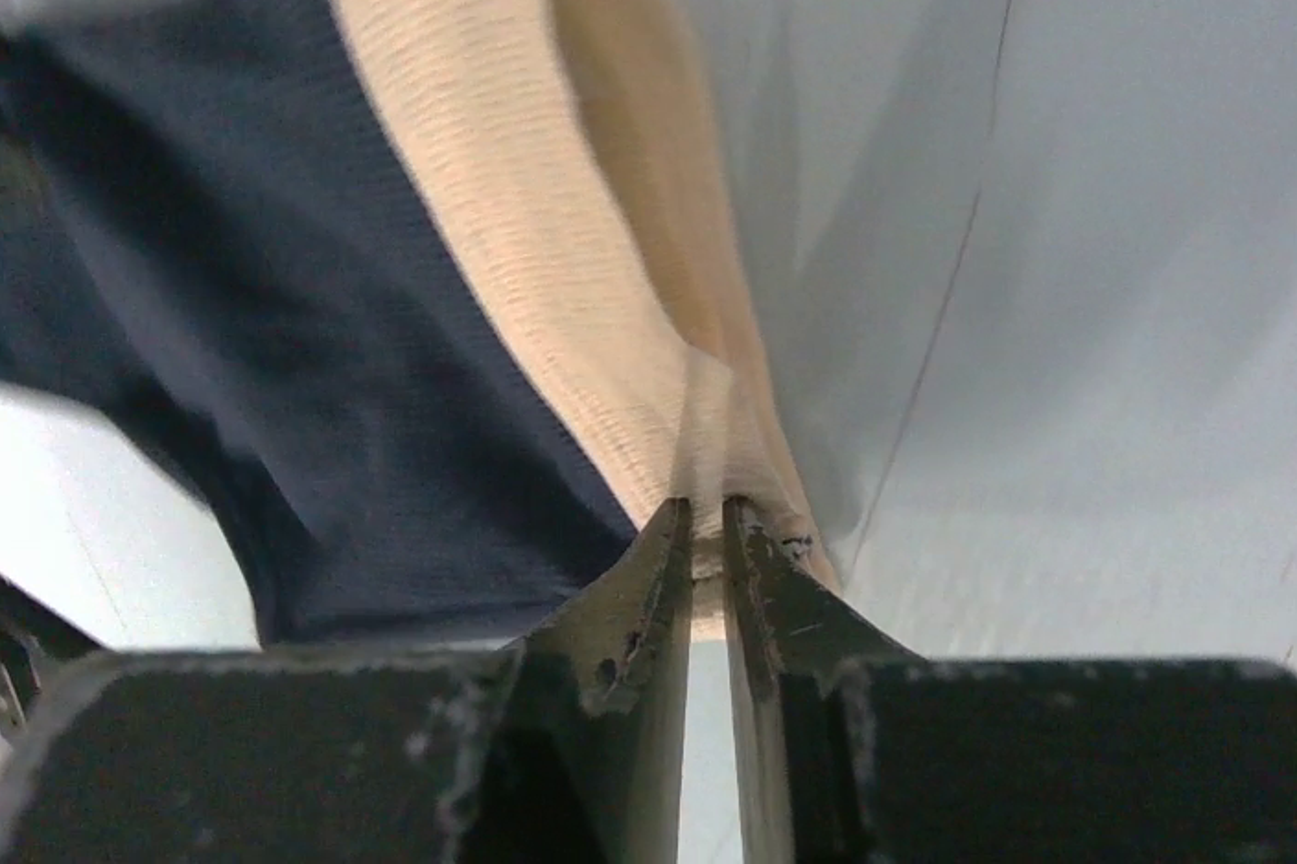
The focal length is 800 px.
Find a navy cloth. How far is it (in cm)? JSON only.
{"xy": [223, 293], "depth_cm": 17.8}
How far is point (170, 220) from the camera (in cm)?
17.7
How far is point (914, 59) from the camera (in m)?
0.11
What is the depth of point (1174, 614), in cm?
12.8
